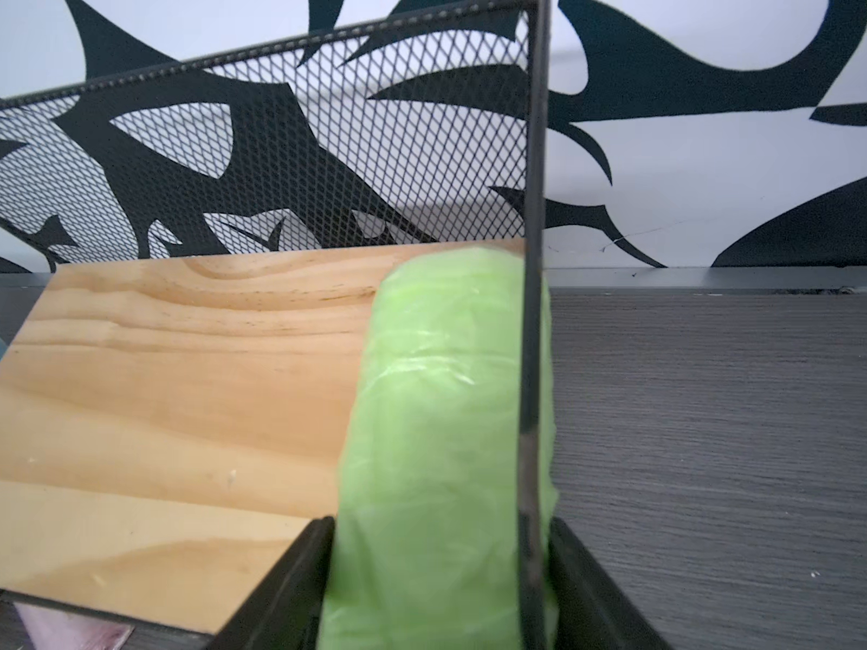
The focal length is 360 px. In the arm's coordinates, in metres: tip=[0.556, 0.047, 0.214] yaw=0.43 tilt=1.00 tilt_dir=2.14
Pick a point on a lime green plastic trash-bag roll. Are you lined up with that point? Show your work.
Lime green plastic trash-bag roll: at (452, 317)
Going straight down, the gripper lands at: (445, 536)
Offset right in the image ≈ 0.007 m
Offset up in the image ≈ 0.046 m
Image right, in the arm's axes = (cos(yaw), sin(yaw)) = (cos(0.43), sin(0.43)) = (0.909, 0.417)
Image up, in the arm's axes = (-sin(yaw), cos(yaw)) = (-0.417, 0.909)
Move = offset right × image right + offset up × image up = 0.007 × (0.909, 0.417) + 0.046 × (-0.417, 0.909) = (-0.013, 0.045) m
Goal = tip + move = (0.556, 0.047) + (-0.013, 0.045) = (0.543, 0.092) m
Distance to move = √((-0.013)² + 0.045²) = 0.047 m
Lined up (within 0.02 m)? 0.047 ≥ 0.02, so no
